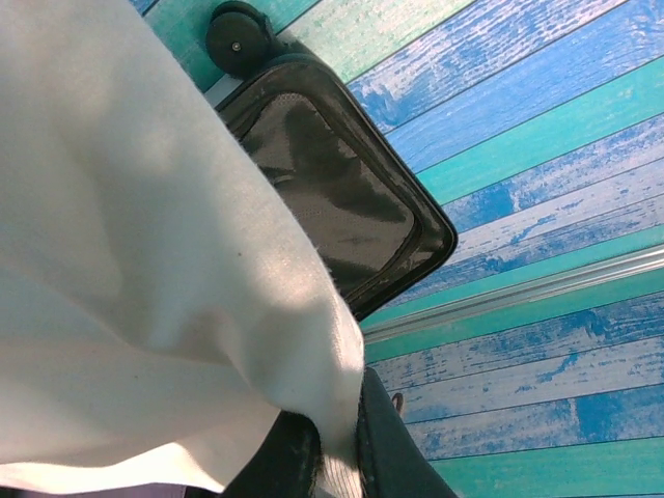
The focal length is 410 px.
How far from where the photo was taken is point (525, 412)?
2.661ft

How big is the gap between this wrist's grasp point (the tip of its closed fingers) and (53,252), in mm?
92

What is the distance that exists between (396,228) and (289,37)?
0.896 ft

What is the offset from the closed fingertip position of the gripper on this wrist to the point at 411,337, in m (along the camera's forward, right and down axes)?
(0.936, 0.196, 0.191)

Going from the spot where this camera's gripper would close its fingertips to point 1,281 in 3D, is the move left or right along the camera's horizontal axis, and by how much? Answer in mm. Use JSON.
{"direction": "left", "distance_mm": 96}

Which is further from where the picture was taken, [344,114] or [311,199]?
[311,199]

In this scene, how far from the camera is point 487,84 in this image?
0.49m

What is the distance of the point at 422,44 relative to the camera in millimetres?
445

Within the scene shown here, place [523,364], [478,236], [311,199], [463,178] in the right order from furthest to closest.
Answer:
[523,364], [478,236], [463,178], [311,199]

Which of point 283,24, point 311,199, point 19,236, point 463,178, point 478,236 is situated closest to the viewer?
point 19,236

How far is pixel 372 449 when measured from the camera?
61 mm

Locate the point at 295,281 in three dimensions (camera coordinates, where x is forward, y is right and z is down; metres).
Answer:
(0.082, -0.008, 0.007)

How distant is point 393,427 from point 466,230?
0.71m

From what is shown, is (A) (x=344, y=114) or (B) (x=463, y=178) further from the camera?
(B) (x=463, y=178)

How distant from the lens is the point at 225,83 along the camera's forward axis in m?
0.43

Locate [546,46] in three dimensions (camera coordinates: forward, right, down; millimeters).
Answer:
(454, 240, -230)

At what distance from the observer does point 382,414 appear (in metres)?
0.07

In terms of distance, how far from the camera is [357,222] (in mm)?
537

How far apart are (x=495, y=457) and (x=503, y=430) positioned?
2.17 inches

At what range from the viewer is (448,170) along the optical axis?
0.61 metres

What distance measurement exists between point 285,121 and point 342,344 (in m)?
0.38

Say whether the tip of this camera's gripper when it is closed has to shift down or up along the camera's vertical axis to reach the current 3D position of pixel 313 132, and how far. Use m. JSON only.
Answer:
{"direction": "up", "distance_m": 0.160}

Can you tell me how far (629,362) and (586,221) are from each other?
28.2 centimetres

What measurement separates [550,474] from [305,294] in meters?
0.88

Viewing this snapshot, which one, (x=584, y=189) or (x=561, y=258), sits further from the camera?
(x=561, y=258)

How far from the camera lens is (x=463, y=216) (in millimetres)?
704

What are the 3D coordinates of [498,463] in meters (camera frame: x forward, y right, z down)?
(0.800, 0.328, 0.426)
